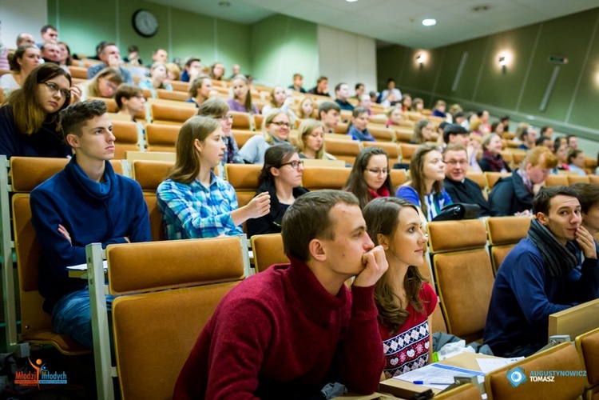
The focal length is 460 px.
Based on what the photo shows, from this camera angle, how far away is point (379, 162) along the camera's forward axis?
7.86ft

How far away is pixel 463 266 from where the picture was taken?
6.41 ft

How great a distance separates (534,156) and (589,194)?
1380 mm

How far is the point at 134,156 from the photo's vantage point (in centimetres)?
240

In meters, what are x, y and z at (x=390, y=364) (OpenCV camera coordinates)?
(0.25, 0.45, 1.26)

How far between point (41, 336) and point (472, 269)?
1.67m

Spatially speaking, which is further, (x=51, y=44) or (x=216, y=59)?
(x=216, y=59)

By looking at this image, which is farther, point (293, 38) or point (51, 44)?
point (293, 38)

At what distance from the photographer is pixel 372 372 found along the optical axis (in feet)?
3.26

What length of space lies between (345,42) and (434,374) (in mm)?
9107

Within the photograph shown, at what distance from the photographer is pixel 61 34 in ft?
27.0

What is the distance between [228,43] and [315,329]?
33.5ft

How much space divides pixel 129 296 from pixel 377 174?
1.53 metres

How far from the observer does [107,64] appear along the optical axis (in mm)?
4871

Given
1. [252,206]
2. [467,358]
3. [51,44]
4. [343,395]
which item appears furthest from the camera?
[51,44]

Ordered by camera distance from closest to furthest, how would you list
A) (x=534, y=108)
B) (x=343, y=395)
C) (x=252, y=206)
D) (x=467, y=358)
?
(x=343, y=395) → (x=467, y=358) → (x=252, y=206) → (x=534, y=108)

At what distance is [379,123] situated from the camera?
247 inches

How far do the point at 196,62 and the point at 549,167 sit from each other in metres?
4.63

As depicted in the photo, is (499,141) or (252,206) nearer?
(252,206)

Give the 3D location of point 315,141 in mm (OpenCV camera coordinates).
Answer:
(113, -404, 3156)

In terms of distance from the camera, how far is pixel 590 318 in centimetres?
141

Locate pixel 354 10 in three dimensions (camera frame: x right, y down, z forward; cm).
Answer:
(92, -317, 769)

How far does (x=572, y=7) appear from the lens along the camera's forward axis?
738cm
